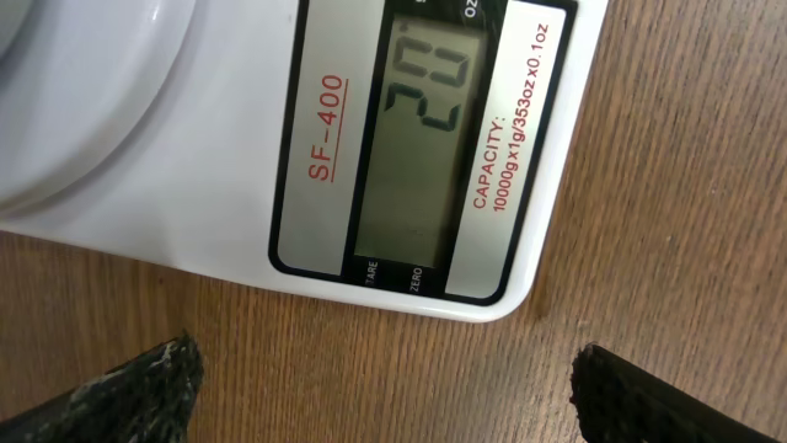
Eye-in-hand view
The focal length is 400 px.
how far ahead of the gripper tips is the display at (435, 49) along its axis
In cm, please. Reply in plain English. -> To be level with the display at (435, 49), the gripper must still advance 2.0 cm.
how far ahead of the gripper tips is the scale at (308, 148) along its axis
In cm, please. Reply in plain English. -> To be level with the scale at (308, 148), the gripper must still advance 1.4 cm.
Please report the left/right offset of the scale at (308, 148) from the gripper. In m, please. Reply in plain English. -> The arm's lateral step to align the jaws with the scale at (308, 148) is 0.018 m left.
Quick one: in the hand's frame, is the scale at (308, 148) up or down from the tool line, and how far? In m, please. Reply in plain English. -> The gripper's vertical error to the scale at (308, 148), expressed in its own frame, is 0.048 m up.
